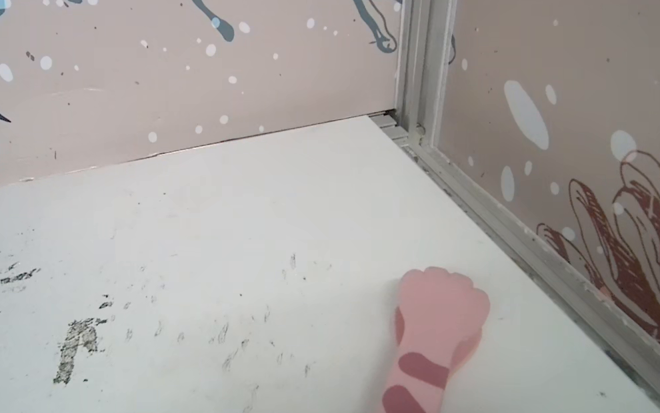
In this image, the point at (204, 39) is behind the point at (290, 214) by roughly 8.3 cm.
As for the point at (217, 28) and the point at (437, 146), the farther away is the point at (437, 146).
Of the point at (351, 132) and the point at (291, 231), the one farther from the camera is the point at (351, 132).
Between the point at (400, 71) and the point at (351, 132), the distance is 10.4 cm.
